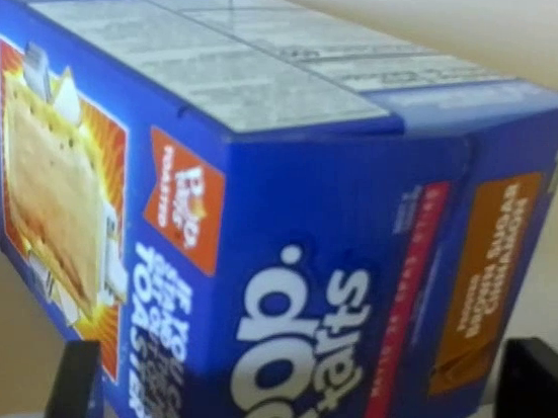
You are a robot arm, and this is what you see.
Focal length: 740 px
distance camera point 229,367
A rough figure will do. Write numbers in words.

fourteen centimetres

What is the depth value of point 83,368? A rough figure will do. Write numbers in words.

fourteen centimetres

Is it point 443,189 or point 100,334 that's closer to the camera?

point 443,189

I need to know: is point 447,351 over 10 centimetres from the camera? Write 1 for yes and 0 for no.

1

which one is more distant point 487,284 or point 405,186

point 487,284

